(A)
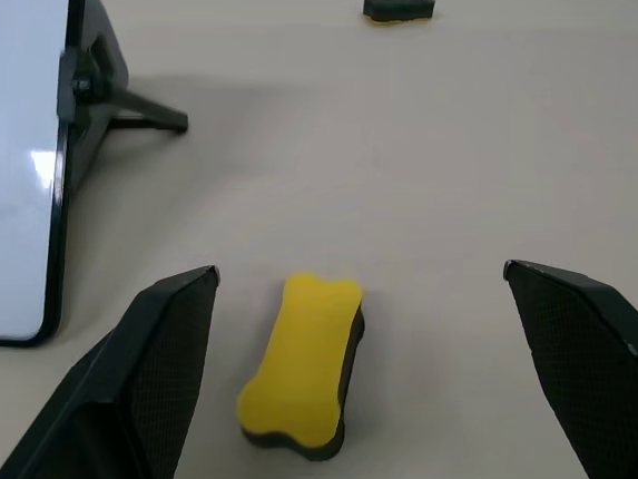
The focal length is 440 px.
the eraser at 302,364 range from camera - 0.151m.
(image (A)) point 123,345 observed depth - 0.064m.
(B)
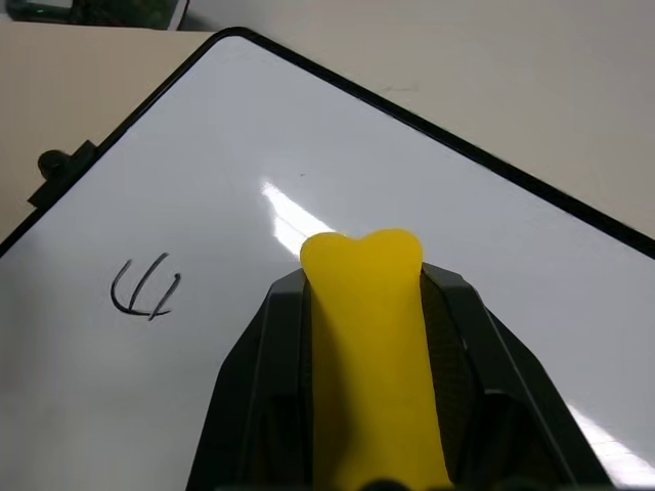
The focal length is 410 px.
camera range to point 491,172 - 0.117m.
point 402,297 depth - 0.094m.
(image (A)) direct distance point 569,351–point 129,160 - 0.230m.
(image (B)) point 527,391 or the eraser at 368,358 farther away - The eraser at 368,358.
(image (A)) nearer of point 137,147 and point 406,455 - Point 406,455.
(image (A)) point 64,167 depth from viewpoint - 0.177m.
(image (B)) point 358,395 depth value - 0.088m.
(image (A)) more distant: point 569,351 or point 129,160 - Point 129,160.
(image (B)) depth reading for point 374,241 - 0.101m.
